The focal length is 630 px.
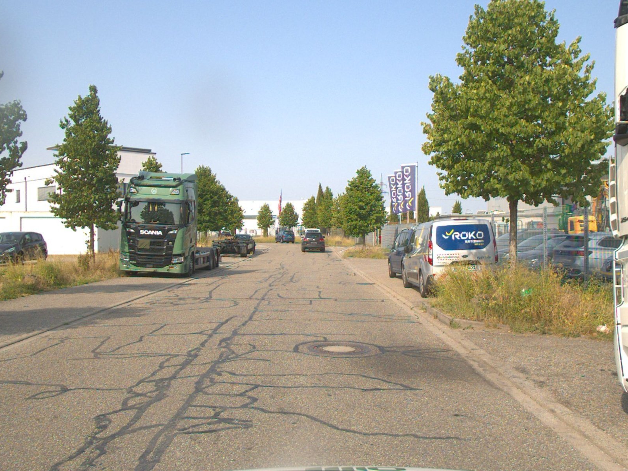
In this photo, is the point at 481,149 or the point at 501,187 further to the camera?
the point at 481,149

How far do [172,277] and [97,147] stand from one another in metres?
5.24

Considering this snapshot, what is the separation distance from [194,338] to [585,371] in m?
5.34

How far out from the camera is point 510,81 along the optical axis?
11.3m

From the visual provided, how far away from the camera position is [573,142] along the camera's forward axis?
9.89m

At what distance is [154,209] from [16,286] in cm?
733

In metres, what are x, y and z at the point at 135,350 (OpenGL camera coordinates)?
(-2.38, -1.46, -8.48)

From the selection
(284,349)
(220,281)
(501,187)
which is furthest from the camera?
(220,281)

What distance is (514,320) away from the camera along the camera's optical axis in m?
9.63

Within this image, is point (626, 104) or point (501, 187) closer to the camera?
point (626, 104)

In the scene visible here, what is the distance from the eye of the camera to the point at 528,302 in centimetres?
976

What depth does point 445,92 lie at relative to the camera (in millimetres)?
10722

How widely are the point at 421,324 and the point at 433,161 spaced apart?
2887 millimetres

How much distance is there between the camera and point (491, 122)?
10.1 metres

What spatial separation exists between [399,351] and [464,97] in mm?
4481

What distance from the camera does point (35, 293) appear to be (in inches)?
643

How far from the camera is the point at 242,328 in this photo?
33.2ft

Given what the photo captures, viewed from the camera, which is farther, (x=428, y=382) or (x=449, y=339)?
(x=449, y=339)

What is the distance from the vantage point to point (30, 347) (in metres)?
9.00

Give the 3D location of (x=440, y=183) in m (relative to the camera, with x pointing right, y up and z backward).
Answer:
(2.27, 0.89, -11.37)

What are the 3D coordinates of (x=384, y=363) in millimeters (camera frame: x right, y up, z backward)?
(843, -1466, -7618)

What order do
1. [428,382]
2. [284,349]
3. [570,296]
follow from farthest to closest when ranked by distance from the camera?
1. [570,296]
2. [284,349]
3. [428,382]

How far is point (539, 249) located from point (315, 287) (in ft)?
21.1
